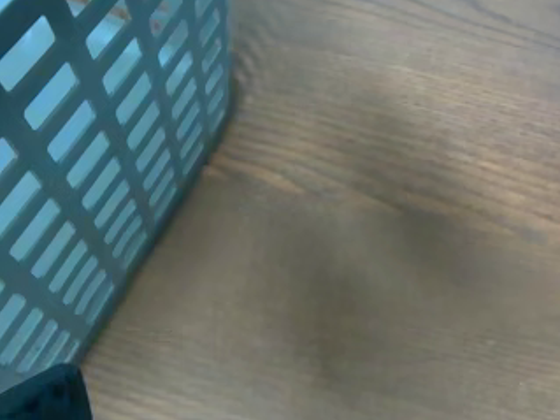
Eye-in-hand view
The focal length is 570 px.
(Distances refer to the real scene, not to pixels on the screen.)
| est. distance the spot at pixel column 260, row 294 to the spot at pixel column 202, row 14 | 0.19 metres. |
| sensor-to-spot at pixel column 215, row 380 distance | 0.38 metres. |
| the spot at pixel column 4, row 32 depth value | 0.18 metres. |
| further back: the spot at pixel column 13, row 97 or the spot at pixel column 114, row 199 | The spot at pixel column 114, row 199. |
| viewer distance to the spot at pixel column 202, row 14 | 0.30 metres. |
